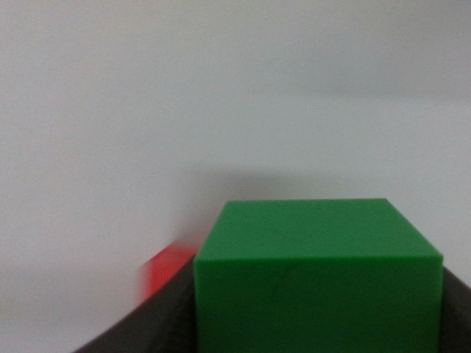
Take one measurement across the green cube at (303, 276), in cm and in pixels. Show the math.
Physical span ≈ 5.5 cm
Edges: (195, 276), (442, 276)
Span in pixels = 442 - 195 = 247 px
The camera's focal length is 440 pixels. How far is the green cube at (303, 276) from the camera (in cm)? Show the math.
Distance = focal length · physical span / span in pixels = 440 · 5.5 / 247 = 9.8 cm
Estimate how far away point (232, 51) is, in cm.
24.4
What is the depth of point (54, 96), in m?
0.239
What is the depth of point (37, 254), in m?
0.243
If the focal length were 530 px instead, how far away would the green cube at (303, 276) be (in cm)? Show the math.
Distance = focal length · physical span / span in pixels = 530 · 5.5 / 247 = 11.8 cm
